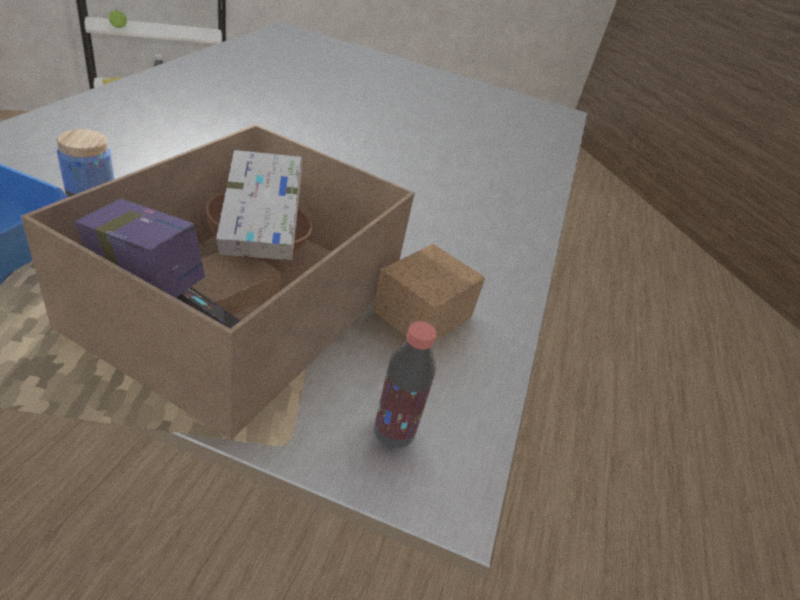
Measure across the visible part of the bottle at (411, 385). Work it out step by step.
Real size ≈ 5.2 cm
Edges: (385, 378), (429, 390)
Size in pixels = √((429 - 385)² + (390 - 378)²) = 46 px
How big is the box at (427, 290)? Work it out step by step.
Real size ≈ 14.6 cm
Edges: (401, 332), (450, 255)
Size in pixels = √((450 - 401)² + (332 - 255)²) = 91 px
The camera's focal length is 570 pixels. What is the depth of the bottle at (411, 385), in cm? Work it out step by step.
Distance = focal length × real size / size in pixels = 570 × 5.2 / 46 = 64.4 cm
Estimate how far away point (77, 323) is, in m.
0.702
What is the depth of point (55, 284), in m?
0.679
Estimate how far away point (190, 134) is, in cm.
123.2
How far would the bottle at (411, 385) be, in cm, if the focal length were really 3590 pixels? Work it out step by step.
Distance = focal length × real size / size in pixels = 3590 × 5.2 / 46 = 405.8 cm
